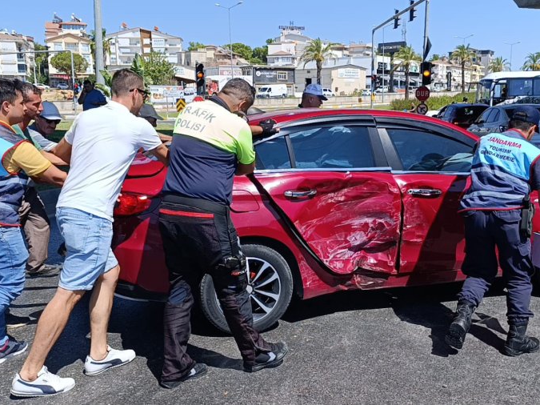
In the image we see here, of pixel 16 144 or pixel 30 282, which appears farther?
pixel 30 282

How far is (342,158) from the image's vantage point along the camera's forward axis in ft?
14.8

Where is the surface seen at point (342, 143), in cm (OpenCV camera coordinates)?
(58, -46, 458)

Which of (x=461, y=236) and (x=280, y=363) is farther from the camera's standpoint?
(x=461, y=236)

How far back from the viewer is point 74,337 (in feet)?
14.3

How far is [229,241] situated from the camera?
3.44 meters

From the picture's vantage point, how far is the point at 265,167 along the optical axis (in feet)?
14.0

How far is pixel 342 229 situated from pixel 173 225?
1488mm

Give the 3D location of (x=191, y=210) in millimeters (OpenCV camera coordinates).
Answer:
(-450, 44, 3372)

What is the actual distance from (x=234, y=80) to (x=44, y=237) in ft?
8.53

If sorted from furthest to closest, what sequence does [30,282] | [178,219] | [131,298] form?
[30,282]
[131,298]
[178,219]

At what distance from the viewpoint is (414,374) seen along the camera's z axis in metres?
3.67

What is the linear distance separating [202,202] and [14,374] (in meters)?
1.70

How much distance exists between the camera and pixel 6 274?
375 centimetres

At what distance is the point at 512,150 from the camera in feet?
13.3

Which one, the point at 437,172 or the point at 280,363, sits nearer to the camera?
the point at 280,363

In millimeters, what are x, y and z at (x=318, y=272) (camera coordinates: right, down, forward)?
(361, 526, 4360)

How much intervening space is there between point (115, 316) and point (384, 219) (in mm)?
2295

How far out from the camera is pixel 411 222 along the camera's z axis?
4488 millimetres

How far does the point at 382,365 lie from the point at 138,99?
232cm

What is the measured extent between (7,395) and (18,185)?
127cm

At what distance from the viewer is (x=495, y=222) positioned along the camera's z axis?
402 centimetres

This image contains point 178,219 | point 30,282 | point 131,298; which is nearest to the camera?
point 178,219
